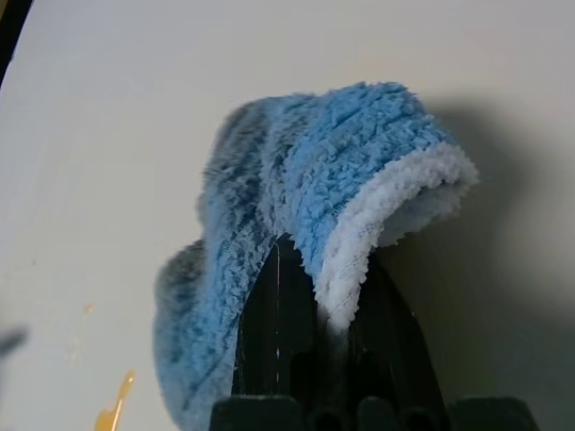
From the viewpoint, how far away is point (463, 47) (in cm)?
16.0

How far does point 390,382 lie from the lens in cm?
7.4

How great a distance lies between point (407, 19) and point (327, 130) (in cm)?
10.6

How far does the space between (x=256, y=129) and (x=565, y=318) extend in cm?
11.1

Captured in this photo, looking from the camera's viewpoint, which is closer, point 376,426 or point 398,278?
point 376,426

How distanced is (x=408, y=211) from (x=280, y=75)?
5.94 inches

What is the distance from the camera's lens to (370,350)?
0.259 feet

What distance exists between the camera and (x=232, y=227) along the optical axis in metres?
0.131

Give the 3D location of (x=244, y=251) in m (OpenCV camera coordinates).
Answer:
(-0.013, 0.011, 0.127)

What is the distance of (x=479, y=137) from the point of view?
0.147m

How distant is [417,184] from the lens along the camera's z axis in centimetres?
9.2

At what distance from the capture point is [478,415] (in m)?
0.063

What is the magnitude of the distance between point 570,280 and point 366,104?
0.078 meters

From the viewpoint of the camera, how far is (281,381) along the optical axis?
0.242ft

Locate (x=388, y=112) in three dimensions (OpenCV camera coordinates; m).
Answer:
(0.024, -0.025, 0.102)

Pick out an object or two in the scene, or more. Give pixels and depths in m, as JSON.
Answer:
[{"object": "rag", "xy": [312, 195], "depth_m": 0.100}]

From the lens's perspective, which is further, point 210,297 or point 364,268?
point 210,297

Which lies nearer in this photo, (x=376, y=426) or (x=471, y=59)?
(x=376, y=426)
